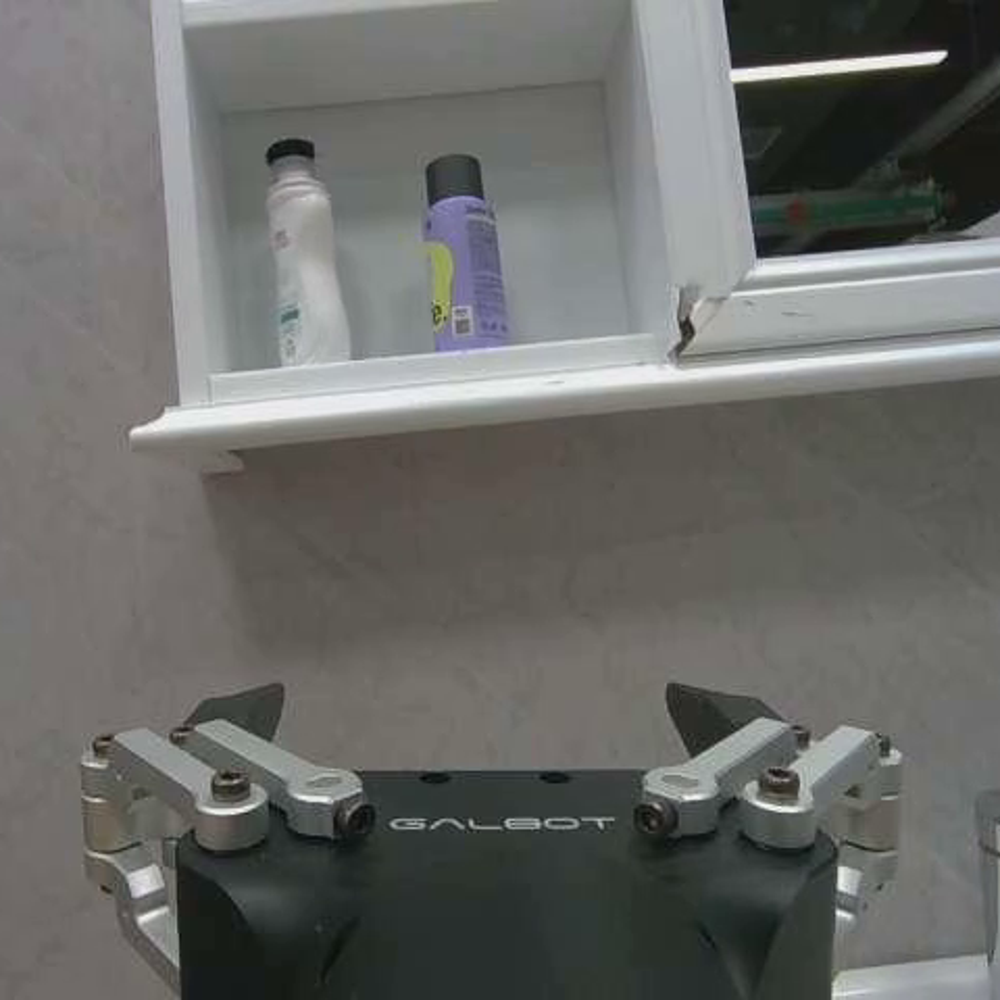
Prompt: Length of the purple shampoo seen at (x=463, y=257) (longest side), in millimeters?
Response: 119

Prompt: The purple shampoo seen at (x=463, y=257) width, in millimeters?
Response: 42

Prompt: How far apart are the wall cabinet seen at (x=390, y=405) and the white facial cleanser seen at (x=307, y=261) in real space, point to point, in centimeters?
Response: 12

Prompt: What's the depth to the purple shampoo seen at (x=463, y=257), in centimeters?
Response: 47

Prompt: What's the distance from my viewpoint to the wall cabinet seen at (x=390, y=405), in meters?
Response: 0.44

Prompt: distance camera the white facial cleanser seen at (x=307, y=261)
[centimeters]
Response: 49

